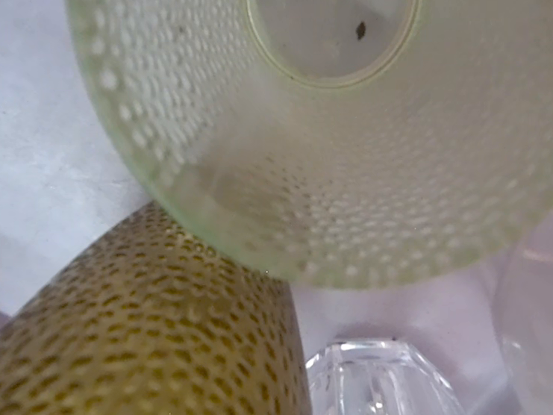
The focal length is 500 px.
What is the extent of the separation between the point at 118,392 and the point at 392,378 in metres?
0.11

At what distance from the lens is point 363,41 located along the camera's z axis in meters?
0.14

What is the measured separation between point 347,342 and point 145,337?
10.6 centimetres

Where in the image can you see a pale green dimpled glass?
[357, 35]

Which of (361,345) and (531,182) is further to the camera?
(361,345)

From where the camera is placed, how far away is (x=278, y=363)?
9.6 centimetres

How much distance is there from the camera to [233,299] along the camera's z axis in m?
0.10

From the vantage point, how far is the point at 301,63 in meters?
0.14

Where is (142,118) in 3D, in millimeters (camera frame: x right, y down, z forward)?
(-18, -11, 71)

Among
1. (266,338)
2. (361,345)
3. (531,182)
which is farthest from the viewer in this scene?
(361,345)

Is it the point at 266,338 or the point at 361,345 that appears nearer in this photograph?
the point at 266,338

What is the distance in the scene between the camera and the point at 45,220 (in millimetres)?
163

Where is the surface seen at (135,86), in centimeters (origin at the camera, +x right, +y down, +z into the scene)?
(-1.9, -1.5, 7.1)

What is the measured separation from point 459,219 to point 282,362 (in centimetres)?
4.3

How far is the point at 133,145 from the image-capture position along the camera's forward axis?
0.227 ft

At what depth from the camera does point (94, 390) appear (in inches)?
2.87

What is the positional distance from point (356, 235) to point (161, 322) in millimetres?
36

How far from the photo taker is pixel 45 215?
0.16m
